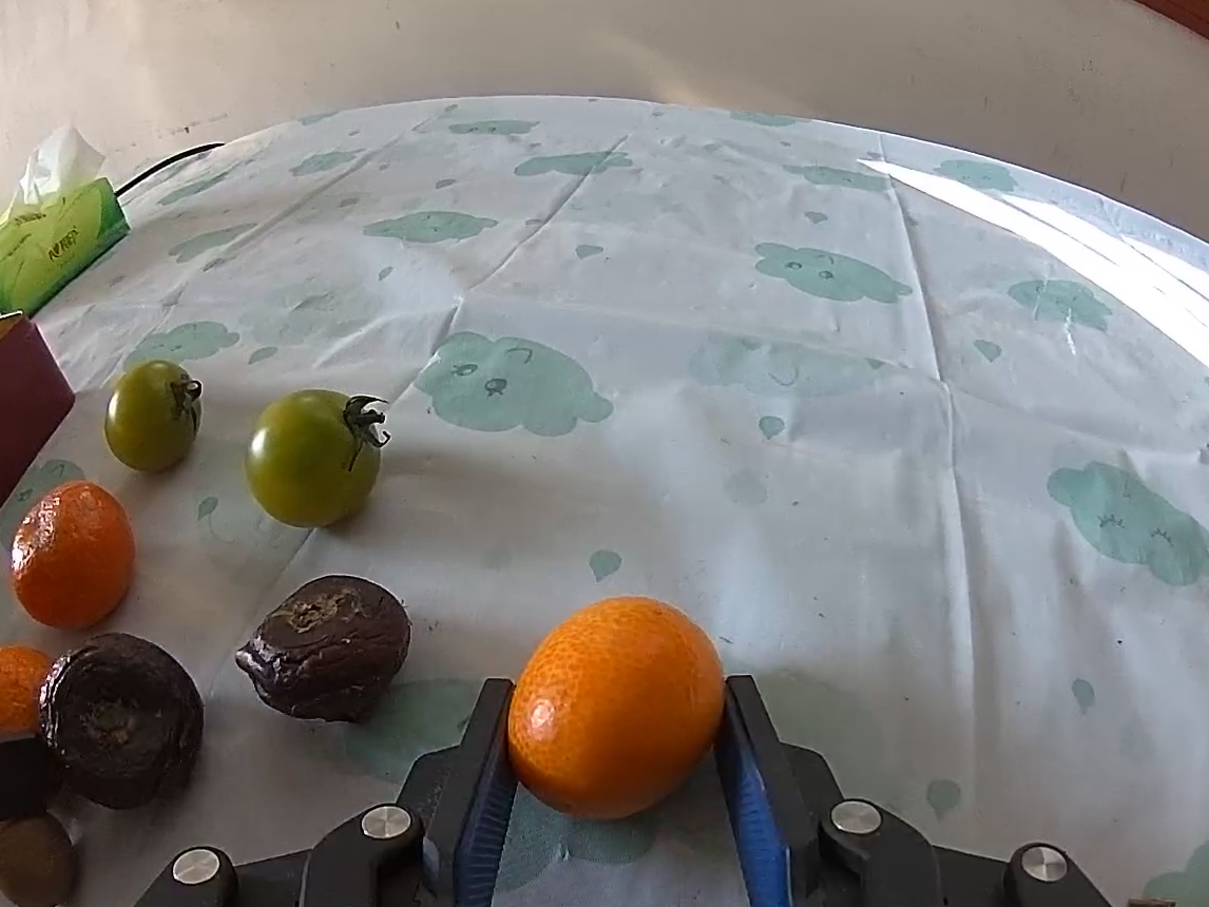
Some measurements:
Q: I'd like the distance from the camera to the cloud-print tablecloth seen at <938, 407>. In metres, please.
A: ~0.187 m
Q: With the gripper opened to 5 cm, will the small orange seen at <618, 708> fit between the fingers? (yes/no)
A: yes
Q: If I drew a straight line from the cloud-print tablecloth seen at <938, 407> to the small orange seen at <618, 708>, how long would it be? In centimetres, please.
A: ~15.3 cm
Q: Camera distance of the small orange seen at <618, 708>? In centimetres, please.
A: ~9.5 cm
